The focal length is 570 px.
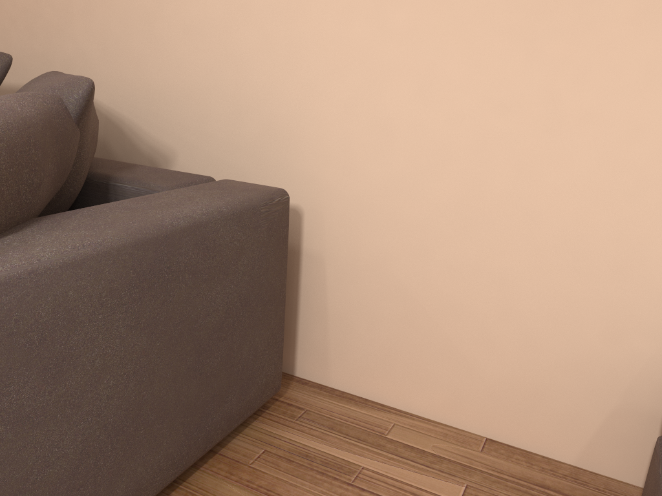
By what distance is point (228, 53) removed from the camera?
1.97m

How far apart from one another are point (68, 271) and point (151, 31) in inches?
53.2

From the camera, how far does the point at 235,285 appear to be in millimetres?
1555

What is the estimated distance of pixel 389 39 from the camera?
67.3 inches

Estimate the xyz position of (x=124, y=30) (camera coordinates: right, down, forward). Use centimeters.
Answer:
(-78, -82, 215)

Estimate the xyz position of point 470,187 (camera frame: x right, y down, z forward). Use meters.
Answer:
(0.41, -0.18, 1.70)

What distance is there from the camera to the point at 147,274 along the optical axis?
48.8 inches

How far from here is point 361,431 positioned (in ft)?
6.08

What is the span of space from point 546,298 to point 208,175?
125cm

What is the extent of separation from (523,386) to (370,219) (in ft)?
2.32

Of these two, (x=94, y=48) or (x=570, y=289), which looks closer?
(x=570, y=289)

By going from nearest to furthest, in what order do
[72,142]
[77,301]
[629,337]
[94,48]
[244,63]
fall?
[77,301] < [72,142] < [629,337] < [244,63] < [94,48]

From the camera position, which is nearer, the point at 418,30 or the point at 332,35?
the point at 418,30

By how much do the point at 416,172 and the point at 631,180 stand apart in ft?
1.93

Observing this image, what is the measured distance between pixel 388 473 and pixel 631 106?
120cm

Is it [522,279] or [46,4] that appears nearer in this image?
[522,279]

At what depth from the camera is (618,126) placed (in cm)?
149

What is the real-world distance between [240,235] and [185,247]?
222 mm

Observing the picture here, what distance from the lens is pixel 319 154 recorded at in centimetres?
190

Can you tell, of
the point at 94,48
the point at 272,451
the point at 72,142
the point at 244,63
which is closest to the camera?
the point at 72,142

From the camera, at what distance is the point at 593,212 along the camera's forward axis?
5.14 ft

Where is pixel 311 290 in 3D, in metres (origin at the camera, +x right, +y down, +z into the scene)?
(-0.07, 0.15, 2.04)

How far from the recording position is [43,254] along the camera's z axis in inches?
40.3
